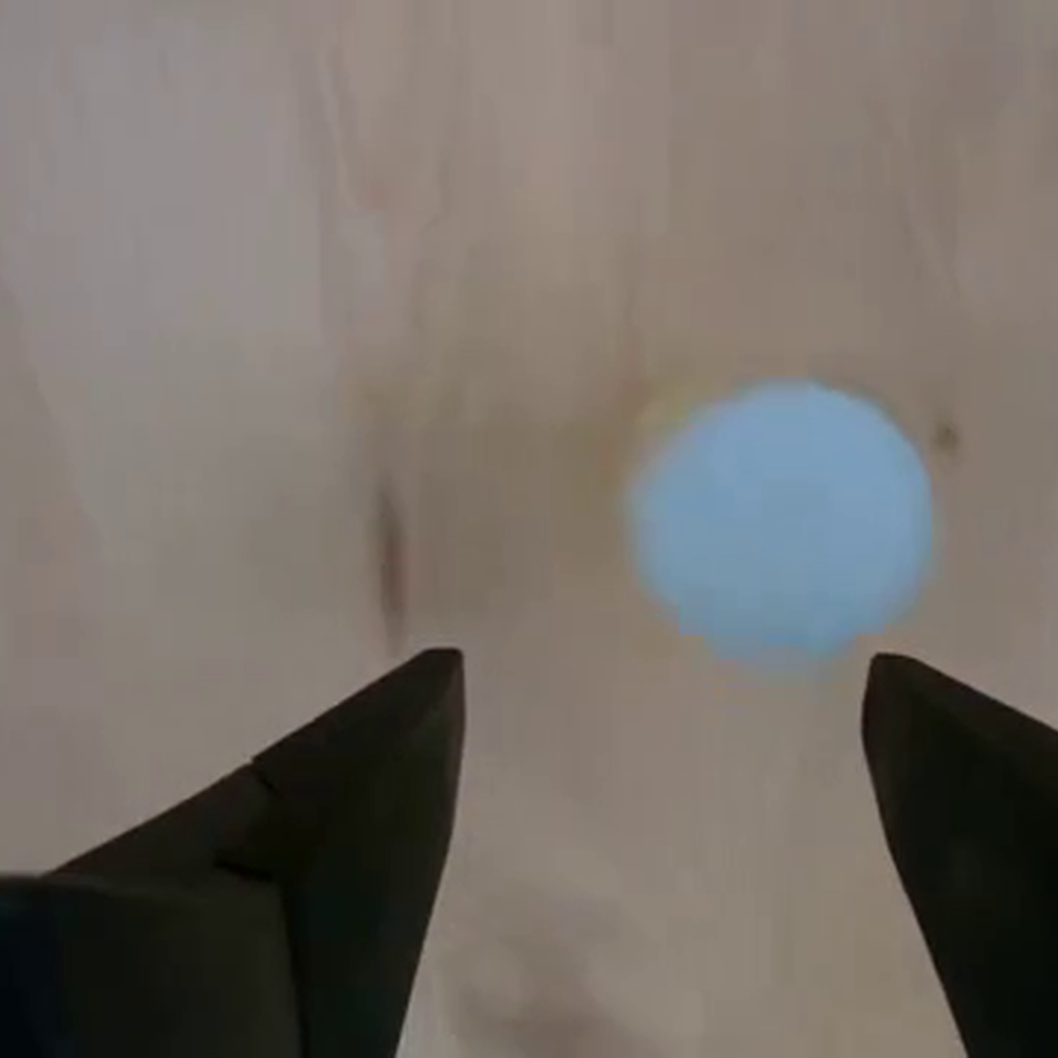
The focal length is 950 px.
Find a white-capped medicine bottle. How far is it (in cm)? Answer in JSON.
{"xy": [777, 527], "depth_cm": 8.5}
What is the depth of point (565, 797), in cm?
15.6
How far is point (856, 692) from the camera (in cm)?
15.4
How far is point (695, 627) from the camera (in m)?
0.088
